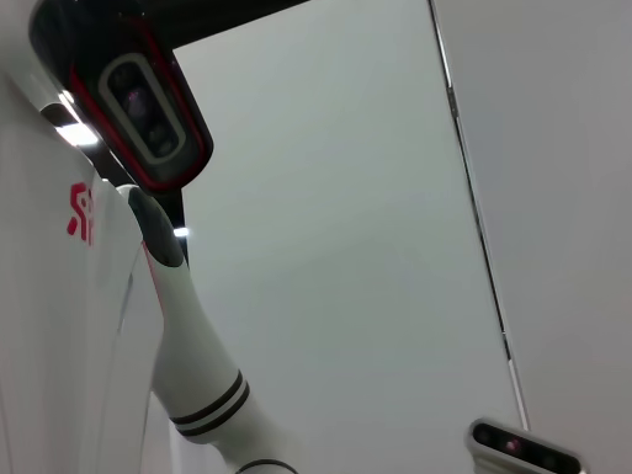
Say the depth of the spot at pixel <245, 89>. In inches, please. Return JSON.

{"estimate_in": 41.9}

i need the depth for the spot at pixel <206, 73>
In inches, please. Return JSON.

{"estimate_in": 43.0}

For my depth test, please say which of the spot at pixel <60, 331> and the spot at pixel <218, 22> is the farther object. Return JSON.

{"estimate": "spot at pixel <218, 22>"}

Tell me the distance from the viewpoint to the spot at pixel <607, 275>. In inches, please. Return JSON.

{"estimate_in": 34.1}

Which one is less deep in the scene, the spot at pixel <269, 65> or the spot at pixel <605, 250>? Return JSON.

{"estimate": "spot at pixel <605, 250>"}

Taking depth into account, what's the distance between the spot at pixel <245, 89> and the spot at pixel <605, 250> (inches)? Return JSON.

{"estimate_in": 20.8}

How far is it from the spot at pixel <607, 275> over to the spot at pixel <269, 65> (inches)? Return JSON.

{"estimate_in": 20.9}

